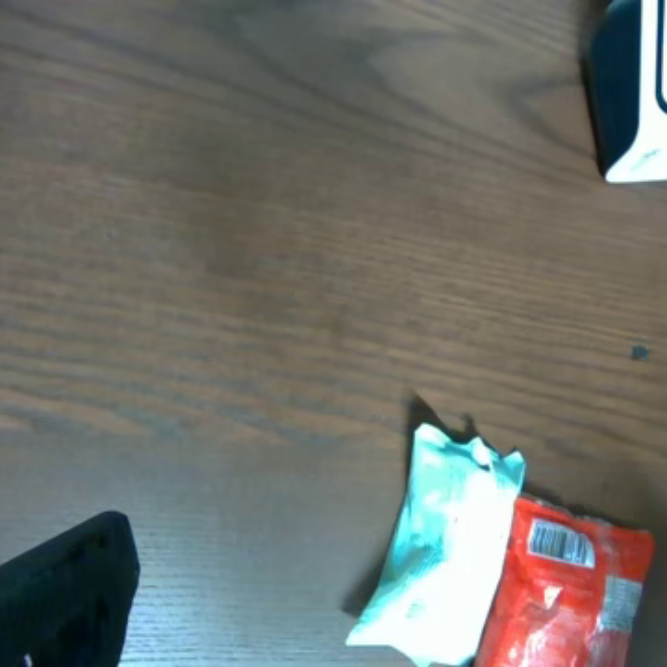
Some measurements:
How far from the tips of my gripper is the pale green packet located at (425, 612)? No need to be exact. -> approx. 27 cm
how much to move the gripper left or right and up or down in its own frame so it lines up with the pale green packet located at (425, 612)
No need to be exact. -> 1 cm right; 22 cm down
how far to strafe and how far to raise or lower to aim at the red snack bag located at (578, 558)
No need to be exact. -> 10 cm right; 21 cm down
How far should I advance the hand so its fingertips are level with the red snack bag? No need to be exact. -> approx. 20 cm
